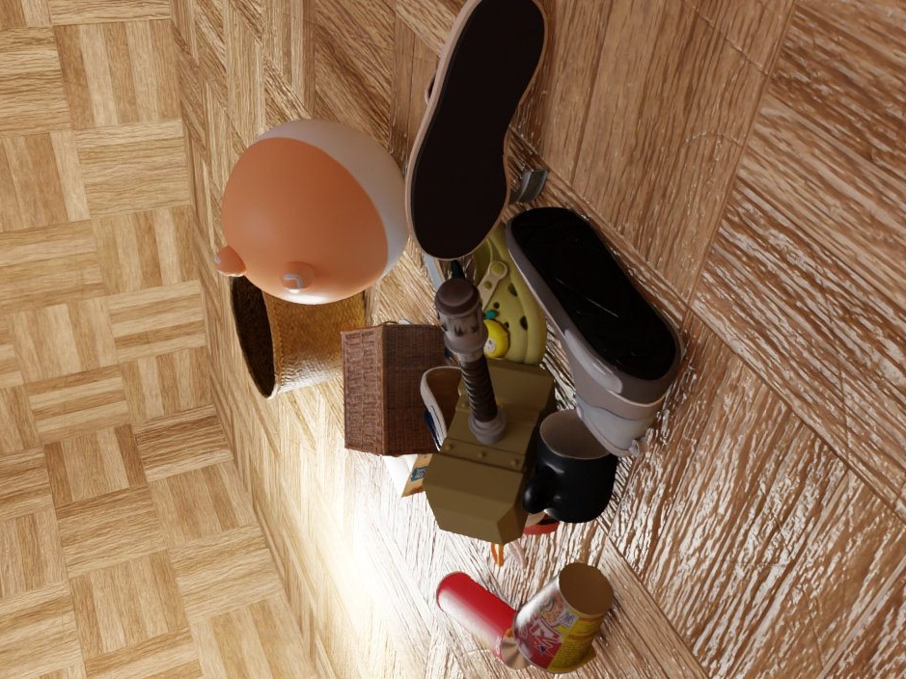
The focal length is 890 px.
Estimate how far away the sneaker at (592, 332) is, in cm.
88.2
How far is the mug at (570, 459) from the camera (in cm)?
92.7
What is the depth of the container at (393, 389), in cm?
128.8
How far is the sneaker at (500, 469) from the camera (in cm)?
112.2
